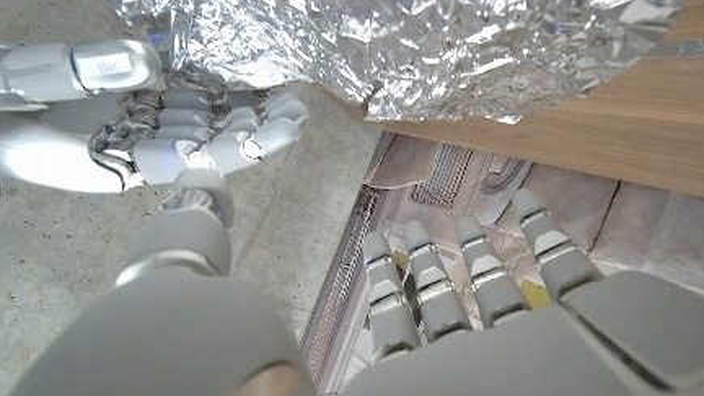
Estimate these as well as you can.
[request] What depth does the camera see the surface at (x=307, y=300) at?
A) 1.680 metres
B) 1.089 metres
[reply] B
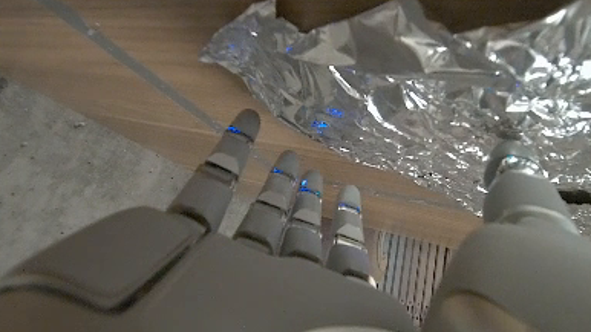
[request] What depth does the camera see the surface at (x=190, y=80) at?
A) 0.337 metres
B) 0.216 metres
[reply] B
